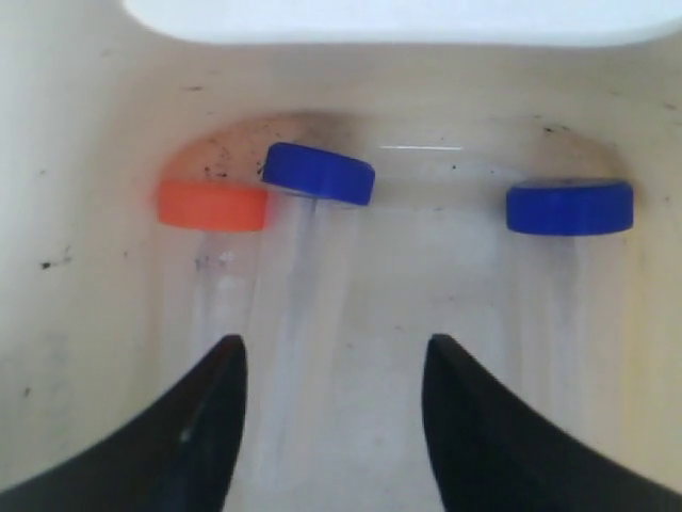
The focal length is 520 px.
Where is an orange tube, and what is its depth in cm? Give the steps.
Position in the image: (213, 205)
Edge pixels: (155, 200), (267, 211)
Span in the image = √((267 − 155)² + (211 − 200)²) = 113 px
Real span ≈ 3.5 cm
Distance from the camera = focal length × real span / span in the image = 520 × 3.5 / 113 = 16.1 cm
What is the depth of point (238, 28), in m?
0.085
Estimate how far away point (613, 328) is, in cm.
16.7
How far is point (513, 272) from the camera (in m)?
0.175
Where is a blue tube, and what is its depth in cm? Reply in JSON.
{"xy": [320, 175], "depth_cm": 15.4}
